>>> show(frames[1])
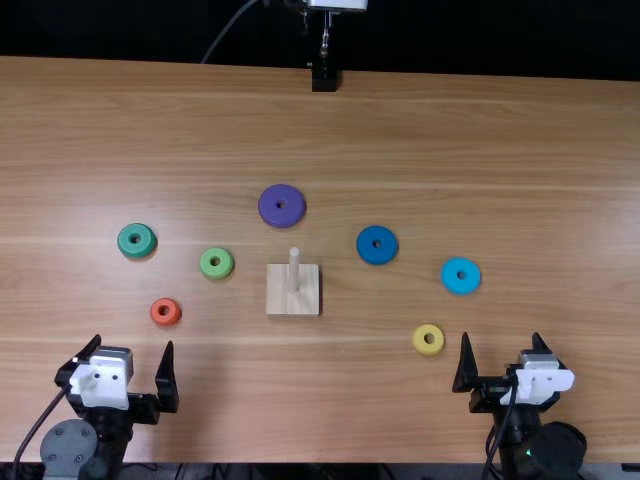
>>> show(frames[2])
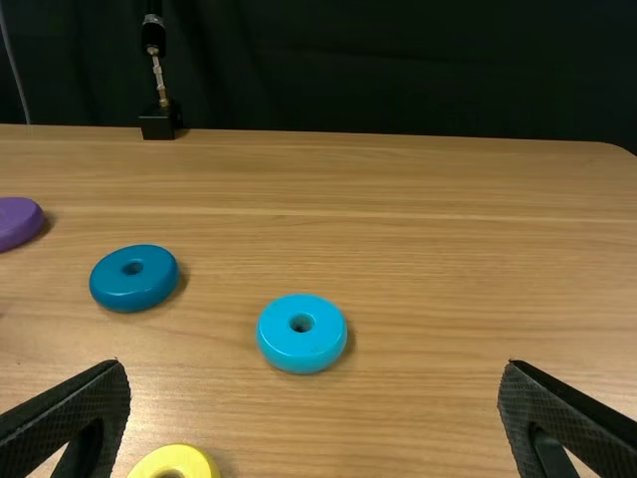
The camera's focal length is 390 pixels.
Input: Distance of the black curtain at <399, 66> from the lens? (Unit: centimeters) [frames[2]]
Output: 63.3
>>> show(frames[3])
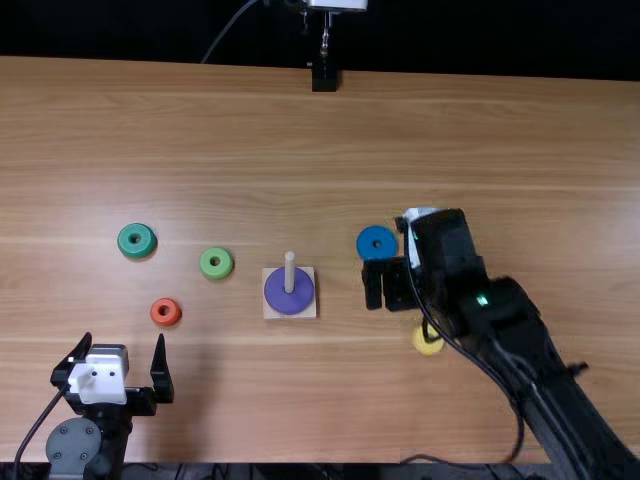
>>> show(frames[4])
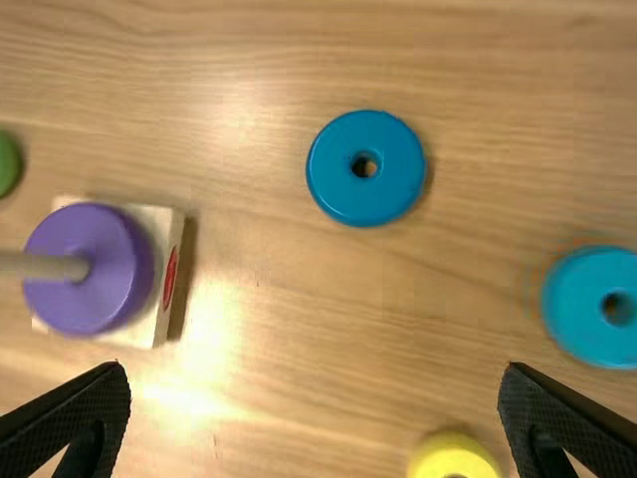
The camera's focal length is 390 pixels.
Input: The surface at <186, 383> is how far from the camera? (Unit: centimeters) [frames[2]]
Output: 25.1
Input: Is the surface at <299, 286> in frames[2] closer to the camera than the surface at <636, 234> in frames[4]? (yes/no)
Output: No.
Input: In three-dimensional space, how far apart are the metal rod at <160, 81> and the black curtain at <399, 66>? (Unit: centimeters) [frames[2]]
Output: 37.7
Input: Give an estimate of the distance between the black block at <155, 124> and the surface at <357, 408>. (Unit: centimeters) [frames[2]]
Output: 48.6
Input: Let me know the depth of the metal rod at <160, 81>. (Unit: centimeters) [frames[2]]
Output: 56.5
